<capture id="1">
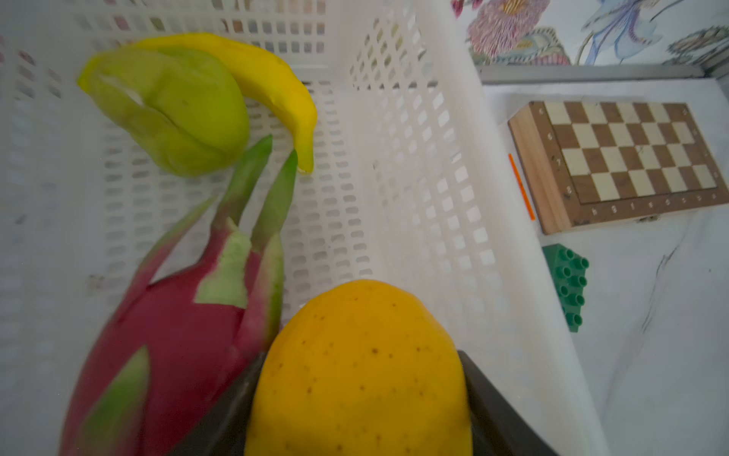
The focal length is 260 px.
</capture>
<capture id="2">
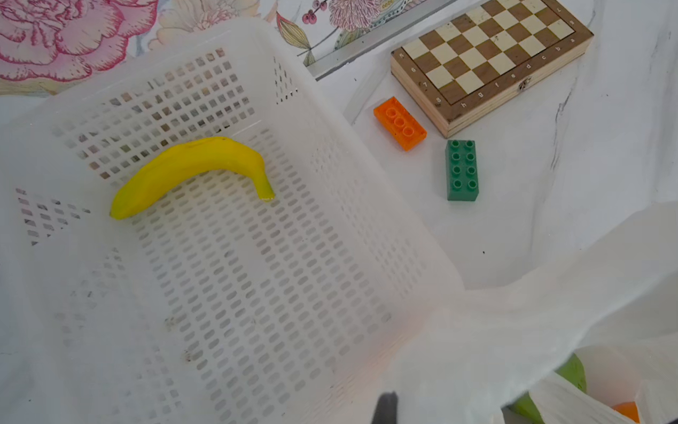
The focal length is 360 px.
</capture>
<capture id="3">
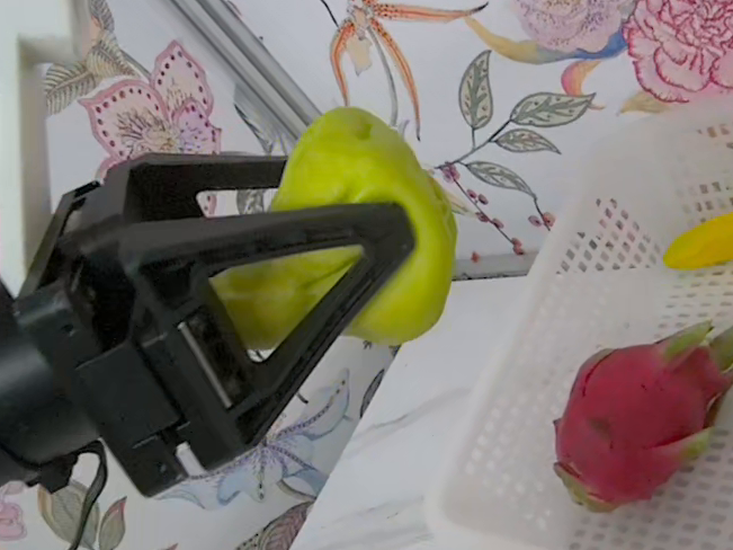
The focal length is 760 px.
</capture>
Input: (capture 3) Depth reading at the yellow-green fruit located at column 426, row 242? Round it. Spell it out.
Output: Nine inches.
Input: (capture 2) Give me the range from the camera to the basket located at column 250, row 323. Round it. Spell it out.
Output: Fourteen inches.
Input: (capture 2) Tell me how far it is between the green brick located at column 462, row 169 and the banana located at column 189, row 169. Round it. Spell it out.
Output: Twelve inches.
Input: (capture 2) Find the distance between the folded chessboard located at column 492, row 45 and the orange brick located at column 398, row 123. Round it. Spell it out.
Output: Six inches.
